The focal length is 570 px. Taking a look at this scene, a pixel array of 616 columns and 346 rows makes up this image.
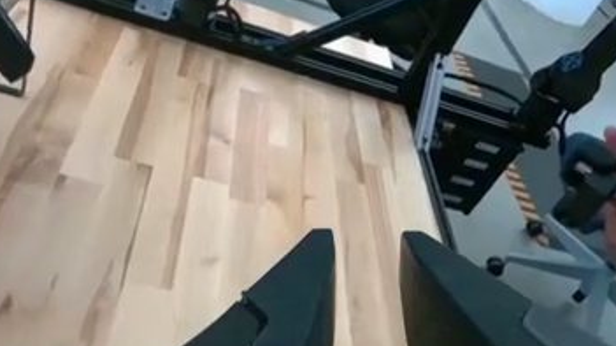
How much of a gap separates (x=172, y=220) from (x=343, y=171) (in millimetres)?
249

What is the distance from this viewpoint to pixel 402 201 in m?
0.74

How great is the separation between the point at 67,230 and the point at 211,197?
0.15m

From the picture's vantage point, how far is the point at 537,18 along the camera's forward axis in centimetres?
428.5

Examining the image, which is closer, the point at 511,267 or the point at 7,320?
the point at 7,320

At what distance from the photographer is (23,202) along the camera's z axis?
53.3 cm

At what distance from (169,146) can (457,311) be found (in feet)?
2.02

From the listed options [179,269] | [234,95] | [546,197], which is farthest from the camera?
[546,197]

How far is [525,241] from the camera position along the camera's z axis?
212.2cm

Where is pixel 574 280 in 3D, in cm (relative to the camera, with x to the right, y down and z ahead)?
(97.2, 38.9, 205.8)

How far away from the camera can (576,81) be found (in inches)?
35.61

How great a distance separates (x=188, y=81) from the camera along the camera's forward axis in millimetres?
764

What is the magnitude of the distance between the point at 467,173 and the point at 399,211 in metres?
0.34

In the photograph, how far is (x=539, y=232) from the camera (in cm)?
216.1

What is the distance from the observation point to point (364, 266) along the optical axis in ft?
2.08

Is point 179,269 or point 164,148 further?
point 164,148

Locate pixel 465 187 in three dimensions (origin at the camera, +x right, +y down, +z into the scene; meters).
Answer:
(0.291, 0.025, 1.043)

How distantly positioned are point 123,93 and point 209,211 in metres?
0.20

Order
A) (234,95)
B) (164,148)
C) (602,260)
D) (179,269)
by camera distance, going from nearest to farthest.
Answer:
(179,269)
(164,148)
(234,95)
(602,260)

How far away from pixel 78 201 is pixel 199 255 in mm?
129

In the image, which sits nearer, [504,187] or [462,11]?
[462,11]

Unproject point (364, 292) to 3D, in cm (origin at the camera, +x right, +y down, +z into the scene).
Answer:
(6.0, 12.6, 60.7)

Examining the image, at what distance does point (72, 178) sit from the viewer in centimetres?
57.5
